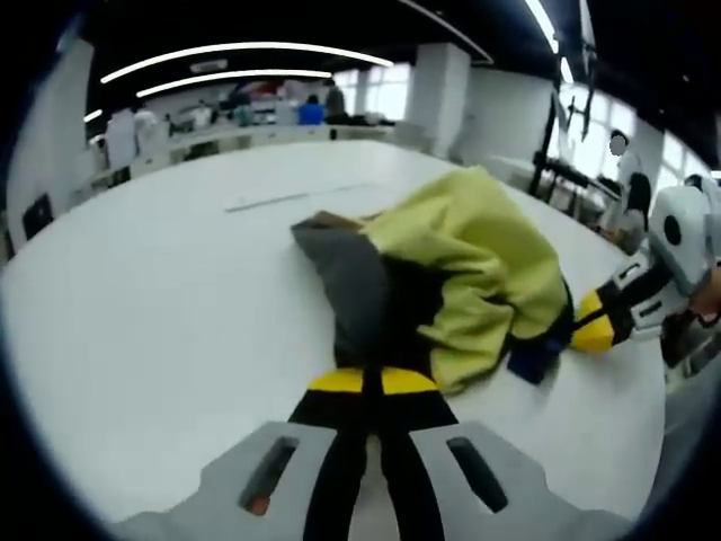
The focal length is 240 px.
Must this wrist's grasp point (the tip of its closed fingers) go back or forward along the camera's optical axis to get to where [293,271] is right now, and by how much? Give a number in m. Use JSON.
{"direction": "forward", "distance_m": 0.069}

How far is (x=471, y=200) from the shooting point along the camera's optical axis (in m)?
0.13

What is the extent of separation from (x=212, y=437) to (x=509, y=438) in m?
0.16

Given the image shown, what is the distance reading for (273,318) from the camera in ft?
0.49

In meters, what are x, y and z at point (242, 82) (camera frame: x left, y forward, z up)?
(3.049, 3.888, 4.363)

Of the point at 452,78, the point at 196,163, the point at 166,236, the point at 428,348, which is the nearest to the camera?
the point at 428,348

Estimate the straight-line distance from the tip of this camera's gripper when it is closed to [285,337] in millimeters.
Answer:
52

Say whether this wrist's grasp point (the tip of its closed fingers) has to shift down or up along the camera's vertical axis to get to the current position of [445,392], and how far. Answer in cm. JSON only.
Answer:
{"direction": "down", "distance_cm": 2.1}

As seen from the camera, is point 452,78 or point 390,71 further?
point 390,71

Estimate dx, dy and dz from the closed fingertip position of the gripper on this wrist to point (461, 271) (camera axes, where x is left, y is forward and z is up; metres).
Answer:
(-0.054, 0.002, 0.047)

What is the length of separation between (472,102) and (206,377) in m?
5.37

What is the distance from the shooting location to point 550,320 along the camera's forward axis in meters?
0.11

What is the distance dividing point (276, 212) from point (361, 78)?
6407mm

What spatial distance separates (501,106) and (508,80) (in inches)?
25.24

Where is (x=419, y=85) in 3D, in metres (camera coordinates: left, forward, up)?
(-0.938, 3.500, 3.365)

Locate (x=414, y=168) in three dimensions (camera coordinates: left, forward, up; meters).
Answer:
(-0.116, 0.587, 0.252)

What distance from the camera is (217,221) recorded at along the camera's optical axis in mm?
254

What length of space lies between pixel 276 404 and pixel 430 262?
11.4cm

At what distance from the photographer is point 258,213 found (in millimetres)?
279

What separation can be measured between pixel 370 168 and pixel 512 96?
15.684 feet

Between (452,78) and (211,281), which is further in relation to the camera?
(452,78)

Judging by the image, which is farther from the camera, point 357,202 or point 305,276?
point 357,202

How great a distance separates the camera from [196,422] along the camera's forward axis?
79 mm

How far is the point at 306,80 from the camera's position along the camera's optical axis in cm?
468.2

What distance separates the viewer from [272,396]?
104 millimetres

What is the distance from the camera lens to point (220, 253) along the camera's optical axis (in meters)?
0.20

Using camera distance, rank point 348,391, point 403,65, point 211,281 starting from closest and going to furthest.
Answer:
1. point 348,391
2. point 211,281
3. point 403,65
